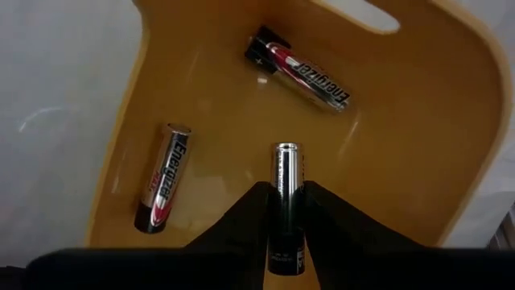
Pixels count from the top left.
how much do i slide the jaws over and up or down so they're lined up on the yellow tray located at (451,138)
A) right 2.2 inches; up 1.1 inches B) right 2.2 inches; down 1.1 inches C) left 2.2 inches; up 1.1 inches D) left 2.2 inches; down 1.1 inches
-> A)
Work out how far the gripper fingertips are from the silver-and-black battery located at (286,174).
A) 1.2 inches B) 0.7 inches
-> B)
